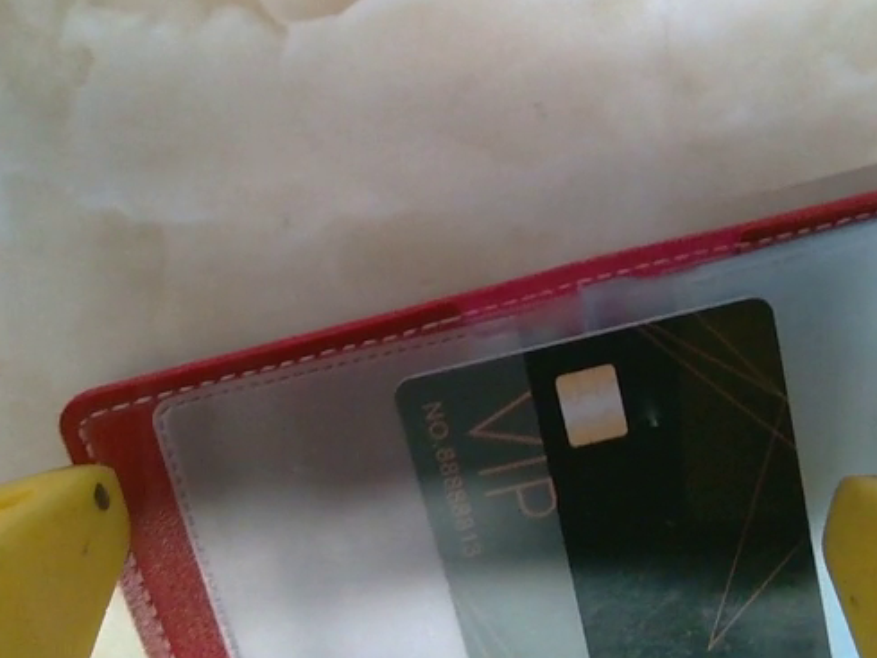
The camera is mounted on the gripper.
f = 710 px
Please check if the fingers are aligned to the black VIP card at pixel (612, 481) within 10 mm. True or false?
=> False.
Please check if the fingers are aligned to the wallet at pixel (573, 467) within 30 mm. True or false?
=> True.
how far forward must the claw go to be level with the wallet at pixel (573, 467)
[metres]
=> The wallet at pixel (573, 467): 0.009 m.
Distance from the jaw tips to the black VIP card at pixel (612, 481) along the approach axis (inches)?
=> Still 0.3 in.
